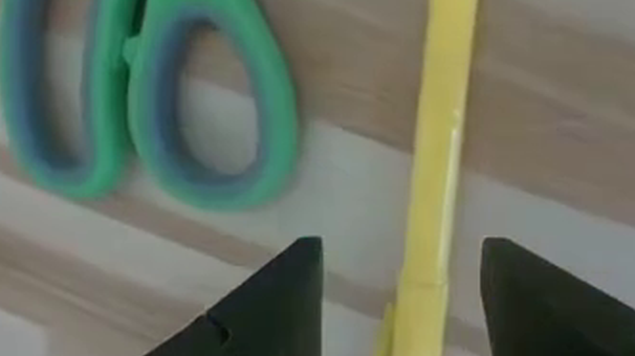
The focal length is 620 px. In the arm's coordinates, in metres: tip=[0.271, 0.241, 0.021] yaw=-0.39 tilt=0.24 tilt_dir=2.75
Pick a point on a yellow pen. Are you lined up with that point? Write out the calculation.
Yellow pen: pixel (437, 152)
Where the gripper would land: (425, 192)
Error right in the picture ≈ 0.001 m
Error up in the picture ≈ 0.010 m
Picture right, in the arm's axes = (cos(yaw), sin(yaw)) = (cos(-0.39), sin(-0.39)) = (0.925, -0.380)
Picture up, in the arm's axes = (-sin(yaw), cos(yaw)) = (0.380, 0.925)
Move = error right * picture right + error up * picture up = 0.001 * (0.925, -0.380) + 0.010 * (0.380, 0.925) = (0.005, 0.009) m
New position = tip + move = (0.271, 0.241) + (0.005, 0.009) = (0.276, 0.250) m
Length of the move = sqrt(0.005^2 + 0.009^2) = 0.010 m
Lined up (within 0.02 m)? 0.010 < 0.02, so yes
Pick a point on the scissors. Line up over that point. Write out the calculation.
Scissors: pixel (144, 35)
Where the gripper would land: (425, 192)
Error right in the picture ≈ -0.063 m
Error up in the picture ≈ 0.032 m
Picture right, in the arm's axes = (cos(yaw), sin(yaw)) = (cos(-0.39), sin(-0.39)) = (0.925, -0.380)
Picture up, in the arm's axes = (-sin(yaw), cos(yaw)) = (0.380, 0.925)
Move = error right * picture right + error up * picture up = -0.063 * (0.925, -0.380) + 0.032 * (0.380, 0.925) = (-0.046, 0.054) m
New position = tip + move = (0.271, 0.241) + (-0.046, 0.054) = (0.225, 0.295) m
Length of the move = sqrt((-0.046)^2 + 0.054^2) = 0.071 m
Lined up to begin with (within 0.02 m)? 0.071 >= 0.02, so no
